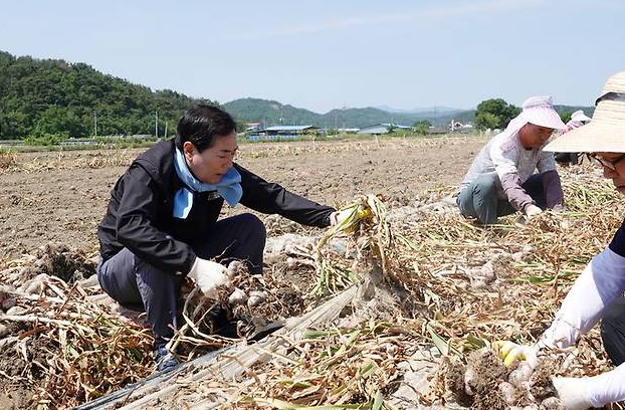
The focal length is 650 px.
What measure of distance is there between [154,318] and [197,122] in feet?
2.72

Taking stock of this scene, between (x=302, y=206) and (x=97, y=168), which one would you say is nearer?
(x=302, y=206)

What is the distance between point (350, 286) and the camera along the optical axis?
2876mm

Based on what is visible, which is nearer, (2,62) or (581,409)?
(581,409)

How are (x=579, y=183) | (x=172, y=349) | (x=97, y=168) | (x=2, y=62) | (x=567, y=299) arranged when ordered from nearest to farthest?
(x=567, y=299)
(x=172, y=349)
(x=579, y=183)
(x=97, y=168)
(x=2, y=62)

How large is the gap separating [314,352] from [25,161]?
13.5m

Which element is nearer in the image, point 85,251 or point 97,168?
point 85,251

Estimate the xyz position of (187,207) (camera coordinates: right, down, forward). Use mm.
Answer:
(-536, 11, 2798)

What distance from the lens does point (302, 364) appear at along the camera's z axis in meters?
2.08

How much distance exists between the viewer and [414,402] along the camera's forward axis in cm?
188

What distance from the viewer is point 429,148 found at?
71.0 feet

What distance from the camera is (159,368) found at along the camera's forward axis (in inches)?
101

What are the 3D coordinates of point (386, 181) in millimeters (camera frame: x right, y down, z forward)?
(1146, -366, 10103)

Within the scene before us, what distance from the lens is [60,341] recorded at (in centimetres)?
267

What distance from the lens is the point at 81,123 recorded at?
145ft

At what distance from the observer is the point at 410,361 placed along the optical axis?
207 centimetres

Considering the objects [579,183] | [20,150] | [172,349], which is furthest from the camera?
[20,150]

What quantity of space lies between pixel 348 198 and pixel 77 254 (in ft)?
15.6

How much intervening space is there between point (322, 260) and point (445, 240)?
1.20 metres

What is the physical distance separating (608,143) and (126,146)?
960 inches

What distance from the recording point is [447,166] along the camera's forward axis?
12438 millimetres

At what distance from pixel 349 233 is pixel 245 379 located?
72 cm

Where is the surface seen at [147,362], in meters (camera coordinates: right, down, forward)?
(-0.70, 0.66, 2.76)
